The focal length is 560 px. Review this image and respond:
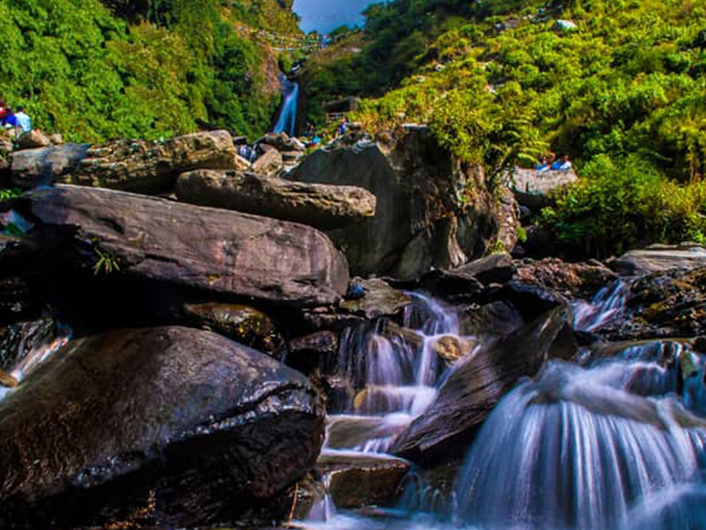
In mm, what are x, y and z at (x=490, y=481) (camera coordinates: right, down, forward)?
(1037, 1642, 4275)

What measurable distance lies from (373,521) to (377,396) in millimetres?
2225

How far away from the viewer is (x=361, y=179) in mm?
9373

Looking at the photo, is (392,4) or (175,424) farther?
(392,4)

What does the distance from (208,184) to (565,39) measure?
91.4 feet

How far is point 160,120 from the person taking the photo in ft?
85.1

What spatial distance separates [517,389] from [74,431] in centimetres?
352

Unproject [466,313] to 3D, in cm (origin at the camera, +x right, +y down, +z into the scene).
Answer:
(153, 66, 760)

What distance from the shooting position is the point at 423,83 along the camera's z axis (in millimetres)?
29892

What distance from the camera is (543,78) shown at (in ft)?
80.6

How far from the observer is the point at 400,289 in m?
8.41

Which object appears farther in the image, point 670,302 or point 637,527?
point 670,302

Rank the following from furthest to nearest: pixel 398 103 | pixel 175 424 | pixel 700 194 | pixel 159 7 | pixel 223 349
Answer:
pixel 159 7
pixel 398 103
pixel 700 194
pixel 223 349
pixel 175 424

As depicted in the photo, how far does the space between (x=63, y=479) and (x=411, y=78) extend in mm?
32667

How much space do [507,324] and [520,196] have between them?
23.5 feet

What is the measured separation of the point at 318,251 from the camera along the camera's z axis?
656 centimetres

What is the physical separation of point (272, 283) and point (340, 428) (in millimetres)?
1687

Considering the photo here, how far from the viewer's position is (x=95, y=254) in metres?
5.58

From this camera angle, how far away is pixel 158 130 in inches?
989

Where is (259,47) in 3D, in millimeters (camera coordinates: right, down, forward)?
(-7144, -16551, 42563)

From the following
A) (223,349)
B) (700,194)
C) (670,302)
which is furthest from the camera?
(700,194)

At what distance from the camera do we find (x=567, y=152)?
17.3 m
